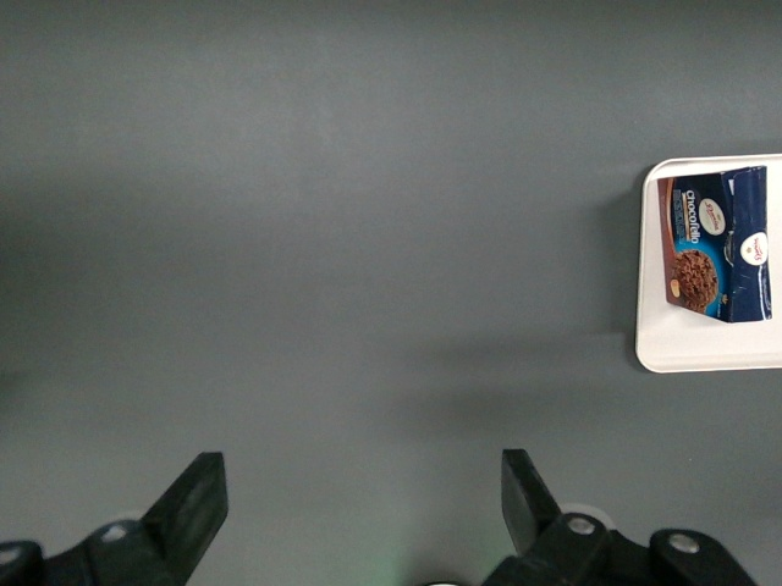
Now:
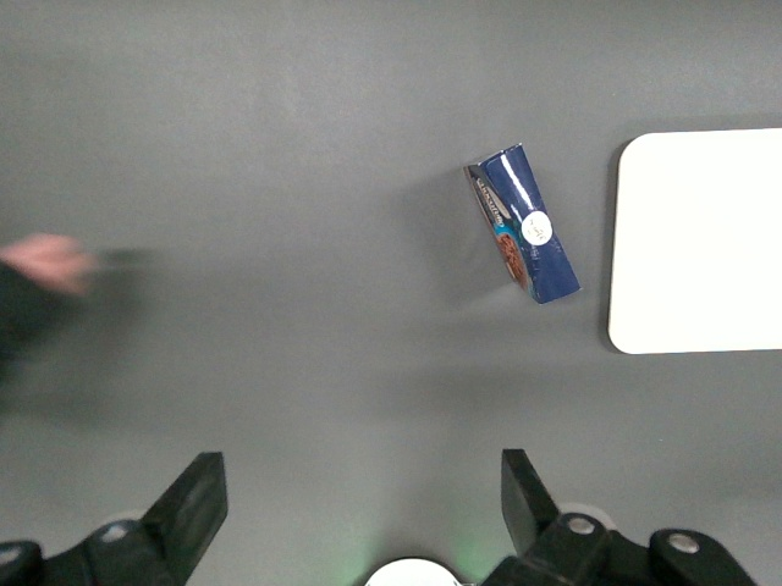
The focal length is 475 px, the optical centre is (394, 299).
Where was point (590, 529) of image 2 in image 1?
on the gripper
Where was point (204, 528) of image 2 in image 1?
on the gripper
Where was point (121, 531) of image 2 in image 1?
on the gripper
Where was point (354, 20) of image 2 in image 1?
[582, 148]
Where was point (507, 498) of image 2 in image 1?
on the gripper
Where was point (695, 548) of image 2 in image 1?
on the gripper
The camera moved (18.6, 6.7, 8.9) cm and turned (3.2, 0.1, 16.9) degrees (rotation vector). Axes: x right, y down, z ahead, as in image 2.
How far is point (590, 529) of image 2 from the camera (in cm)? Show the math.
In image 1: it moves with the camera, so can't triangulate
Estimated depth ~ 10.1 cm
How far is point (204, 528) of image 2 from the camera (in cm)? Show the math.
In image 1: it moves with the camera, so can't triangulate
Estimated depth ~ 13.3 cm
